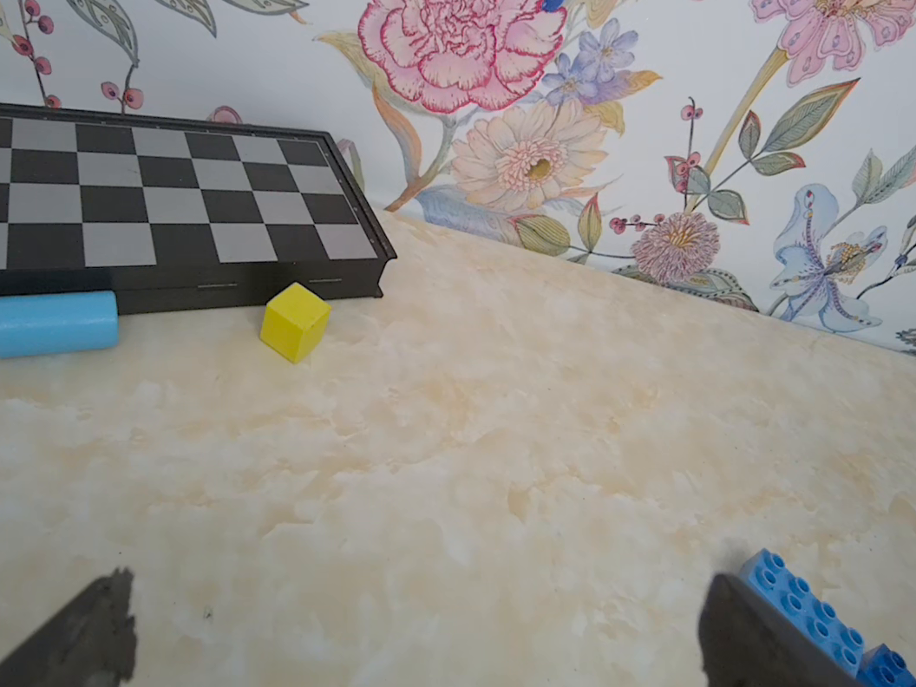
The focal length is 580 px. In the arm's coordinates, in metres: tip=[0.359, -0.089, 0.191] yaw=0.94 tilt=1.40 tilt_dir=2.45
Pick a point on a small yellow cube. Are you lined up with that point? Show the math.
Small yellow cube: at (293, 323)
Where the gripper would land, going straight down: below the picture
Offset right in the picture ≈ -0.028 m
Offset up in the picture ≈ 0.217 m
Picture right, in the arm's axes = (cos(yaw), sin(yaw)) = (cos(0.94), sin(0.94)) = (0.590, 0.808)
Picture up, in the arm's axes = (-sin(yaw), cos(yaw)) = (-0.808, 0.590)
Move = offset right · picture right + offset up · picture up = -0.028 · (0.590, 0.808) + 0.217 · (-0.808, 0.590) = (-0.192, 0.105) m
New position = tip + move = (0.359, -0.089) + (-0.192, 0.105) = (0.167, 0.016) m
Distance to move = √((-0.192)² + 0.105²) = 0.219 m
Lined up (within 0.02 m)? 0.219 ≥ 0.02, so no
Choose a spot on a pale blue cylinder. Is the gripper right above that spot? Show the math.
Pale blue cylinder: at (51, 323)
Where the gripper would land, going straight down: below the picture
Offset right in the picture ≈ -0.145 m
Offset up in the picture ≈ 0.179 m
Picture right, in the arm's axes = (cos(yaw), sin(yaw)) = (cos(0.94), sin(0.94)) = (0.590, 0.808)
Picture up, in the arm's axes = (-sin(yaw), cos(yaw)) = (-0.808, 0.590)
Move = offset right · picture right + offset up · picture up = -0.145 · (0.590, 0.808) + 0.179 · (-0.808, 0.590) = (-0.230, -0.012) m
New position = tip + move = (0.359, -0.089) + (-0.230, -0.012) = (0.129, -0.101) m
Distance to move = √((-0.230)² + (-0.012)²) = 0.230 m
Lined up (within 0.02 m)? 0.230 ≥ 0.02, so no
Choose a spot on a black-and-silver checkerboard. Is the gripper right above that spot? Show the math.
Black-and-silver checkerboard: at (97, 194)
Where the gripper would land, going straight down: below the picture
Offset right in the picture ≈ -0.160 m
Offset up in the picture ≈ 0.268 m
Picture right, in the arm's axes = (cos(yaw), sin(yaw)) = (cos(0.94), sin(0.94)) = (0.590, 0.808)
Picture up, in the arm's axes = (-sin(yaw), cos(yaw)) = (-0.808, 0.590)
Move = offset right · picture right + offset up · picture up = -0.160 · (0.590, 0.808) + 0.268 · (-0.808, 0.590) = (-0.311, 0.029) m
New position = tip + move = (0.359, -0.089) + (-0.311, 0.029) = (0.048, -0.060) m
Distance to move = √((-0.311)² + 0.029²) = 0.312 m
Lined up (within 0.02 m)? 0.312 ≥ 0.02, so no
